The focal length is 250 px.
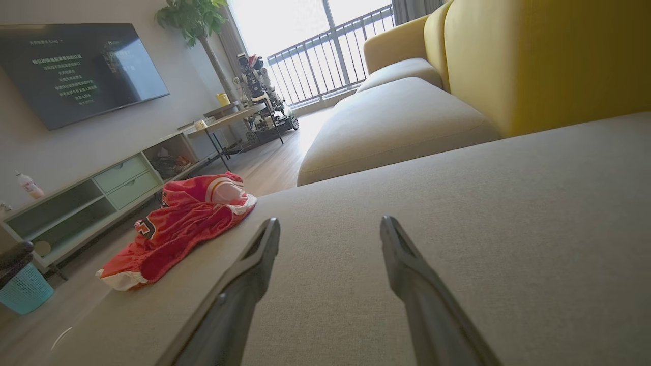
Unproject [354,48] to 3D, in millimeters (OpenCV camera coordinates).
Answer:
(407, -2233, 3596)

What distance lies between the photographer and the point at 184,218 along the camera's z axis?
44.3 cm

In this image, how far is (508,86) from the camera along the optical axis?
0.54 meters

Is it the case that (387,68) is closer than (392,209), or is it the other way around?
(392,209)

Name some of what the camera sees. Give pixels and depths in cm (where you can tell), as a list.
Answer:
- blue bin (23, 289)
- garment (188, 223): 44.7 cm

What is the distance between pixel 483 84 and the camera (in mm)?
715

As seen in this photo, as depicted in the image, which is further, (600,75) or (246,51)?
(246,51)

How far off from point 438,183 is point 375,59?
2.79 m

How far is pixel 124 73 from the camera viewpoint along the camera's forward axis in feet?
7.62

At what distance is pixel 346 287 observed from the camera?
256 millimetres

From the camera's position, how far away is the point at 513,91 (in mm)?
535

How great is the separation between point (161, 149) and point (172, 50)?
4.334ft

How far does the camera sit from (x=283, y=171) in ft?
6.36

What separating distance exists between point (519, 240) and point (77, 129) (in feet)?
9.58

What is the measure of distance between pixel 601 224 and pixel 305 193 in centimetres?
40.4

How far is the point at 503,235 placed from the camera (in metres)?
0.24

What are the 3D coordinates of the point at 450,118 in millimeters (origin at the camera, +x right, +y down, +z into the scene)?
(335, -227, 669)
